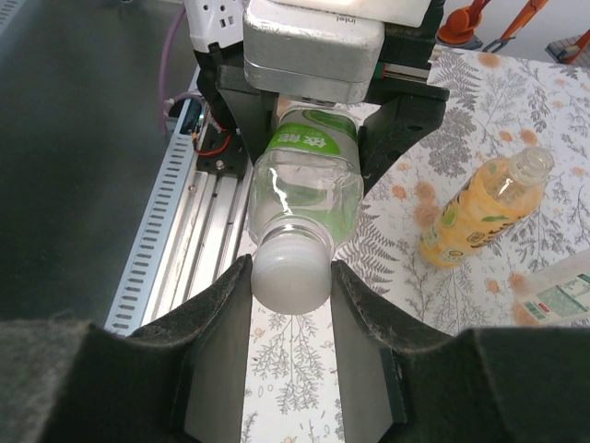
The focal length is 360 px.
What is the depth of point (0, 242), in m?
0.456
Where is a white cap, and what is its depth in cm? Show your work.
Position in the image: (292, 266)
Endpoints: (291, 233), (291, 314)
Apparent span = 314 − 233 = 81 px
Physical span ≈ 3.2 cm
Depth = focal length × physical span ÷ apparent span = 360 × 3.2 ÷ 81 = 14.2 cm
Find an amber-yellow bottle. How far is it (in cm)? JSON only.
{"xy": [479, 208], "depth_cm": 34.4}
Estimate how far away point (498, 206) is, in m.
0.329
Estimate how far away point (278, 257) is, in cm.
13.3
